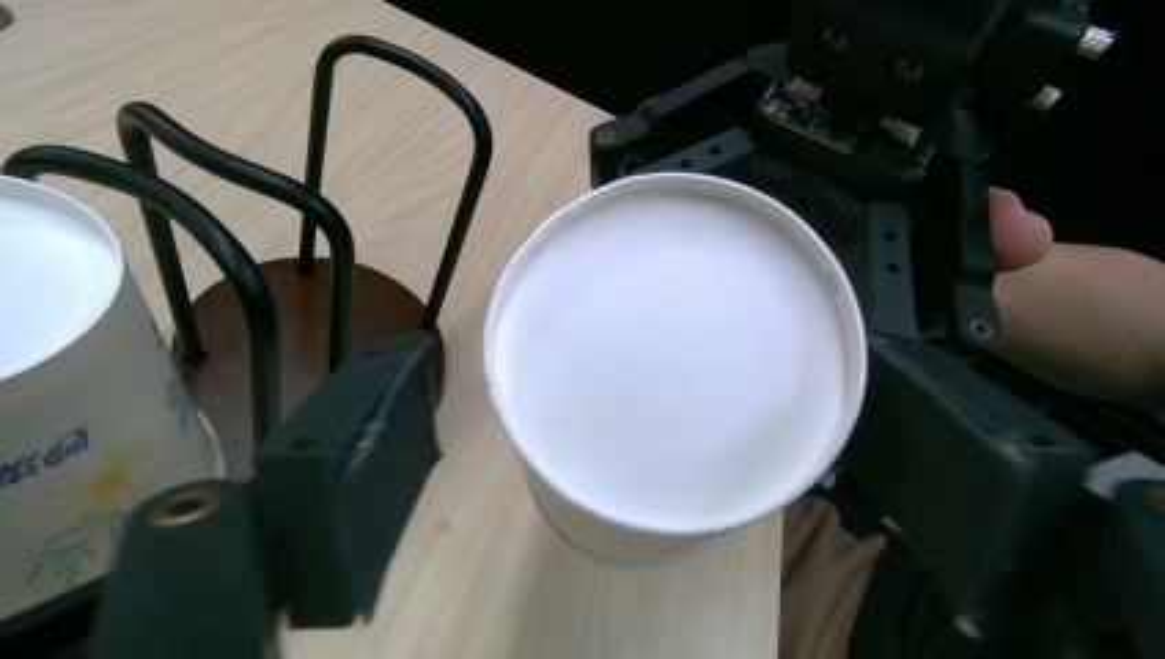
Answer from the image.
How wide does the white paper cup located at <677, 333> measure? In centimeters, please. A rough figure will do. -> It measures about 5 cm.
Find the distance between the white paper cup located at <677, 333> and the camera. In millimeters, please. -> Depth: 85 mm.
